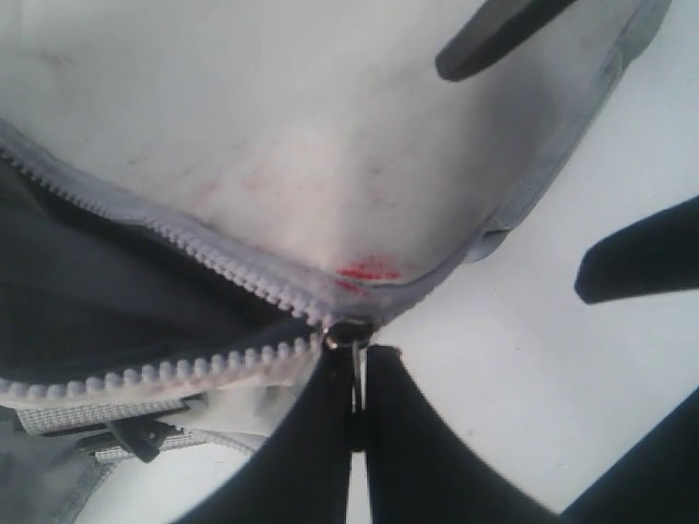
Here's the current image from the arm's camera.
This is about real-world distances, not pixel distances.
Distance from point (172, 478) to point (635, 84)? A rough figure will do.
37 centimeters
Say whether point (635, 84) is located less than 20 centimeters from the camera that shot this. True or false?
False
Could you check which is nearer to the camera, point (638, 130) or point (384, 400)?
Point (384, 400)
